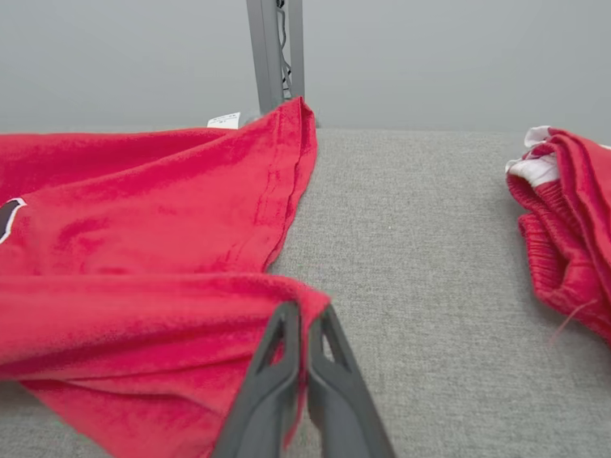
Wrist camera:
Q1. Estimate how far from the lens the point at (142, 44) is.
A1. 0.560 meters from the camera.

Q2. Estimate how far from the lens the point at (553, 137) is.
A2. 0.195 meters from the camera.

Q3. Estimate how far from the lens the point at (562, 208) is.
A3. 0.178 meters from the camera.

